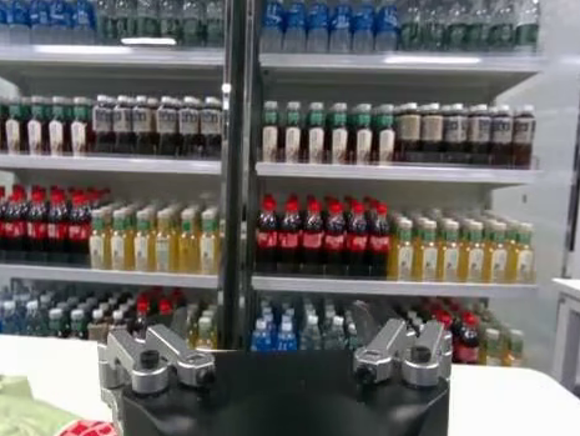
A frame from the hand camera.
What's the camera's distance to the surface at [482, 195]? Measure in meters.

~1.656 meters.

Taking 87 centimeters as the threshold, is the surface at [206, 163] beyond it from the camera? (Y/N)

Y.

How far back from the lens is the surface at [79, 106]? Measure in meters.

~1.303 meters.

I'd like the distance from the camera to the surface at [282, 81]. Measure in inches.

~57.1 inches.

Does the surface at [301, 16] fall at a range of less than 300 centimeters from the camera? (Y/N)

Y.

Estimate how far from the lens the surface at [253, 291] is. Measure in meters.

~1.293 meters.

